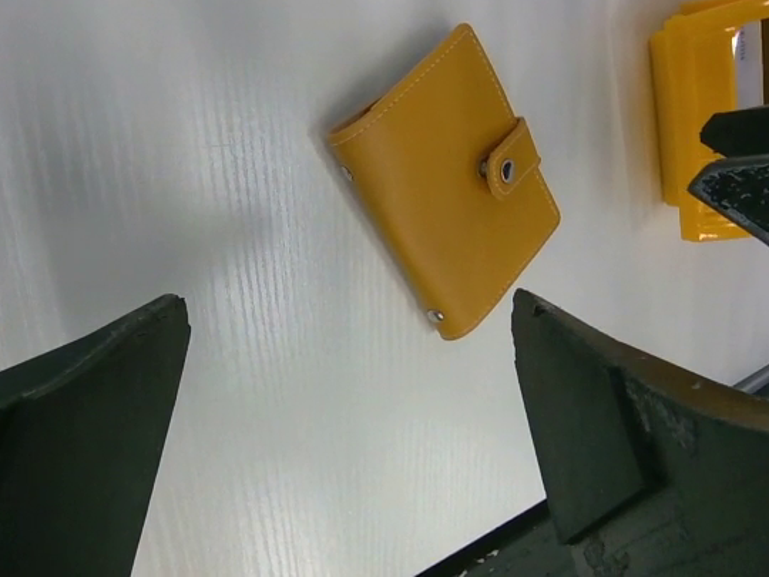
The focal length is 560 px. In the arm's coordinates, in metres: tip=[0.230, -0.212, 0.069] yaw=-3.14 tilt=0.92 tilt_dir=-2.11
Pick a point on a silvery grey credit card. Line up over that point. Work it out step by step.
Silvery grey credit card: at (756, 43)
Going straight down, the gripper lands at: (260, 274)
Error right in the picture ≈ 0.303 m
Error up in the picture ≈ 0.109 m
Picture right, in the arm's axes = (cos(yaw), sin(yaw)) = (cos(-3.14), sin(-3.14)) = (-1.000, -0.002)
Picture up, in the arm's axes = (-sin(yaw), cos(yaw)) = (0.002, -1.000)
Move = error right · picture right + error up · picture up = 0.303 · (-1.000, -0.002) + 0.109 · (0.002, -1.000) = (-0.303, -0.110) m
Goal = tip + move = (0.230, -0.212) + (-0.303, -0.110) = (-0.073, -0.322) m
Length of the move = √((-0.303)² + (-0.110)²) = 0.322 m
Lined up already (within 0.02 m)? 0.322 ≥ 0.02, so no
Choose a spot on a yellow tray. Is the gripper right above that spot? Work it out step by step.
Yellow tray: at (678, 107)
Going straight down, the gripper lands at: (260, 274)
Error right in the picture ≈ 0.223 m
Error up in the picture ≈ 0.068 m
Picture right, in the arm's axes = (cos(yaw), sin(yaw)) = (cos(-3.14), sin(-3.14)) = (-1.000, -0.002)
Picture up, in the arm's axes = (-sin(yaw), cos(yaw)) = (0.002, -1.000)
Move = error right · picture right + error up · picture up = 0.223 · (-1.000, -0.002) + 0.068 · (0.002, -1.000) = (-0.223, -0.068) m
Goal = tip + move = (0.230, -0.212) + (-0.223, -0.068) = (0.007, -0.280) m
Length of the move = √((-0.223)² + (-0.068)²) = 0.233 m
Lined up (within 0.02 m)? 0.233 ≥ 0.02, so no
